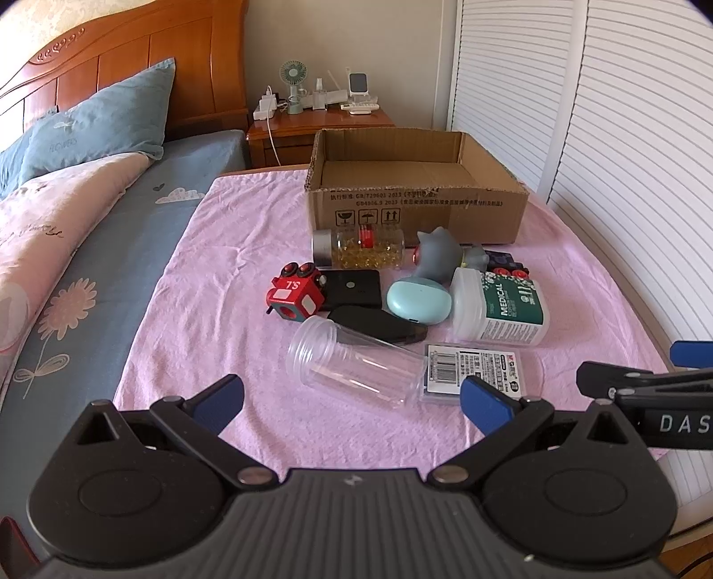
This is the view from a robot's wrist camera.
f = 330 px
In three-dimensional space, how far apart are the spot at pixel (139,160) and the spot at pixel (272,327)? No need to be exact.
Estimated: 33 in.
For this image, determine the depth of the spot at pixel (488,320). No need to be exact.
Roughly 10 in from the viewpoint.
How far into the scene is the spot at pixel (436,201), counting from the camera? No need to be exact.
13 in or so.
Give me the difference in range between the spot at pixel (139,160) and the spot at pixel (104,310), the first being farther. No need to be exact.
13 in.
Please tell me the depth of the spot at pixel (112,205) as seen from the camera. No need to be exact.
Looks like 26 in.
Distance from camera: which is greater, the spot at pixel (272,327) or the spot at pixel (456,411)?
That would be the spot at pixel (272,327).
